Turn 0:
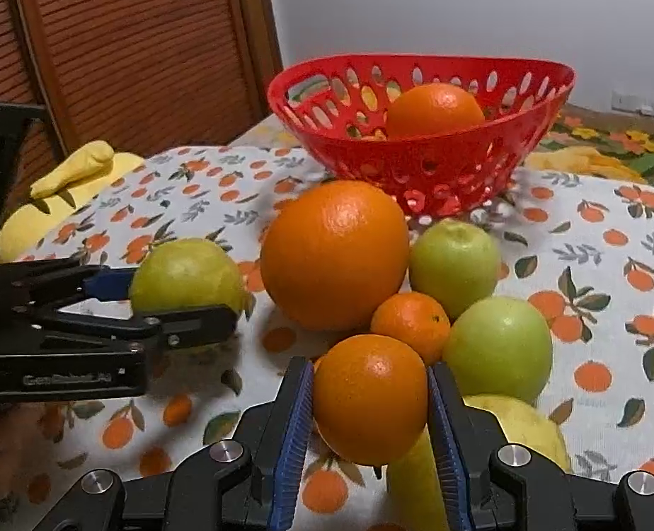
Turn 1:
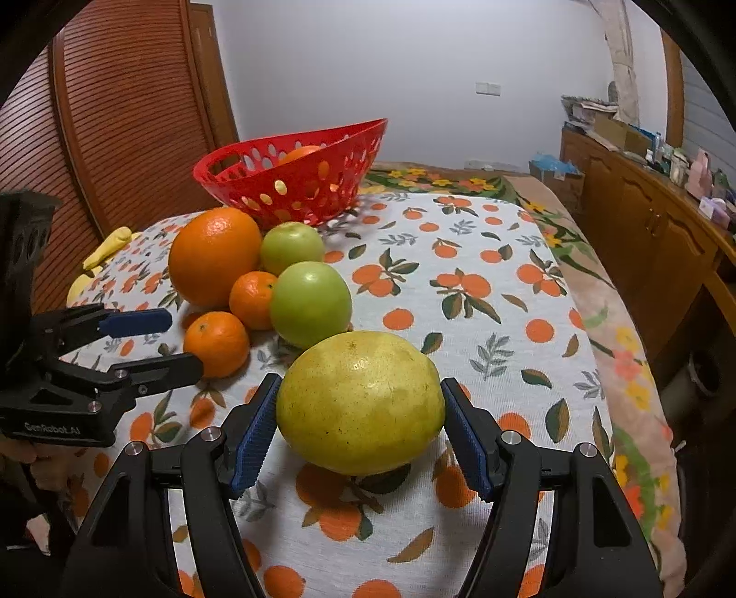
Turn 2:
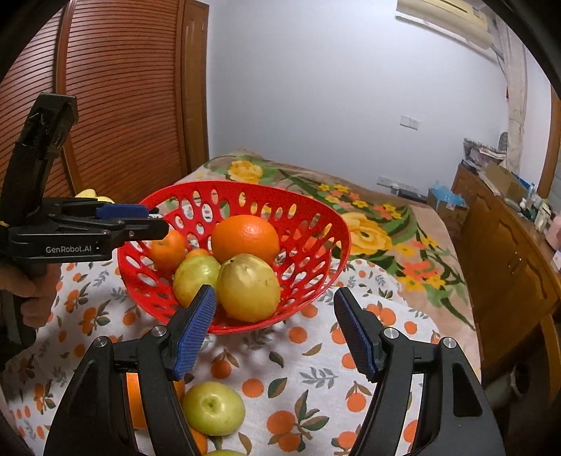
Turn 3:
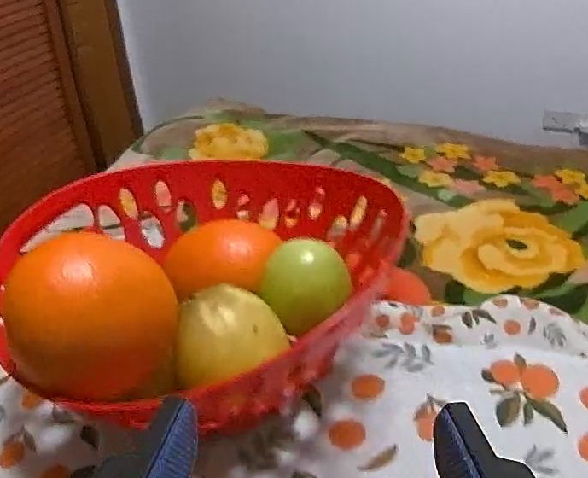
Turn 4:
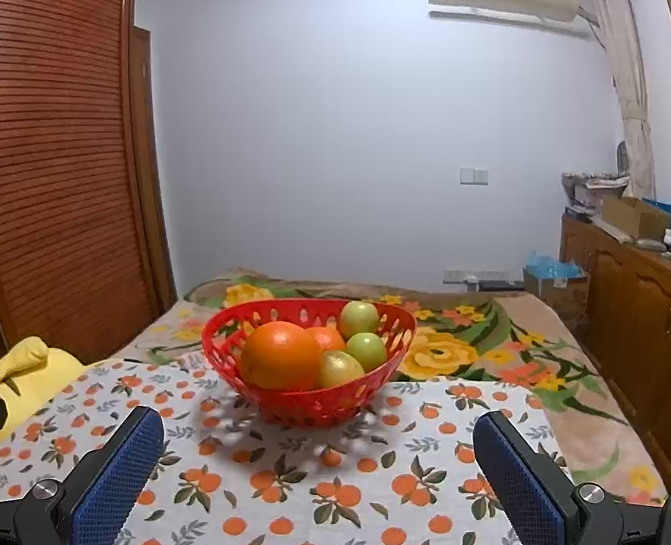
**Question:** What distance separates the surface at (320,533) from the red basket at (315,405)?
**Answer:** 12.1 centimetres

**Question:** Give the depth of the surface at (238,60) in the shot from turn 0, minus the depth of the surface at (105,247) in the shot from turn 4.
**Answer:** 17.3 centimetres

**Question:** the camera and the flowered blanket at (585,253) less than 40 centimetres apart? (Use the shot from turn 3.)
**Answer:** no

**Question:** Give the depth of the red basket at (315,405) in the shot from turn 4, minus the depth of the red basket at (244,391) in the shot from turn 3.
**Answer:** 13.6 centimetres

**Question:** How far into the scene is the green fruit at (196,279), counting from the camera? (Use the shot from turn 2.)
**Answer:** 20.3 centimetres

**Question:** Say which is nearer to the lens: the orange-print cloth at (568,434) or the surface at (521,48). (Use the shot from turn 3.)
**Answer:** the orange-print cloth at (568,434)

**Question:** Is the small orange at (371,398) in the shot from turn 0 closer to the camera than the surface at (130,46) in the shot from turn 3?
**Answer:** yes

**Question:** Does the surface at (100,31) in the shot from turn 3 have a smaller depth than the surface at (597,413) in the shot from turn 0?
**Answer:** no

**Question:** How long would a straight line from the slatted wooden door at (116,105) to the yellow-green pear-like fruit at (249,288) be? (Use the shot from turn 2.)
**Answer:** 102.3 centimetres

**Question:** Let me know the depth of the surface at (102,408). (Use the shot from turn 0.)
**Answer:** 23.3 centimetres

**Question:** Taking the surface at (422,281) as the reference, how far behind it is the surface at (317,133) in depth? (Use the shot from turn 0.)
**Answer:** 4.8 centimetres

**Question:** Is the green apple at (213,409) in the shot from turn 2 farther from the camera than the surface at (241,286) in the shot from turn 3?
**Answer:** no

